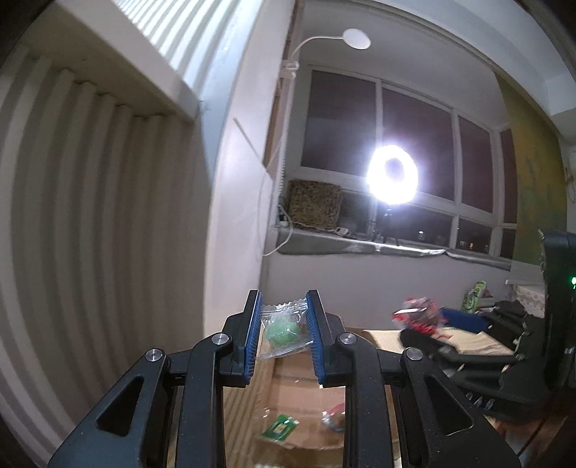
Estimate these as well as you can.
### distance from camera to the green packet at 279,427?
around 185 millimeters

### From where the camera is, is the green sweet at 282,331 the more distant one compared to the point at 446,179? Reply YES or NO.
NO

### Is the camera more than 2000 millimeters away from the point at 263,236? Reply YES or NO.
NO

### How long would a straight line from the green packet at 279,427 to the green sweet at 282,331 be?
around 187 millimeters

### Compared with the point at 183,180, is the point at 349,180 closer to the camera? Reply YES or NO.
NO

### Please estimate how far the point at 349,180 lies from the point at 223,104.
around 1474 millimeters

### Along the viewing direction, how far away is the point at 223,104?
around 228 millimeters

